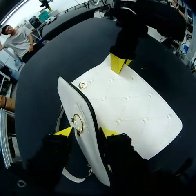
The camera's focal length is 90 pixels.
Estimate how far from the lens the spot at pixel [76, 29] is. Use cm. 38.4 centimeters
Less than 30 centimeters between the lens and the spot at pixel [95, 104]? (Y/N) Y
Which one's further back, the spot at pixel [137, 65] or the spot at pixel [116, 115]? the spot at pixel [137, 65]
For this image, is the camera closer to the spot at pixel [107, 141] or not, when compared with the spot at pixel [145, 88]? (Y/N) Y
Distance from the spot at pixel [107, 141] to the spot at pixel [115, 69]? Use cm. 12.8 centimeters
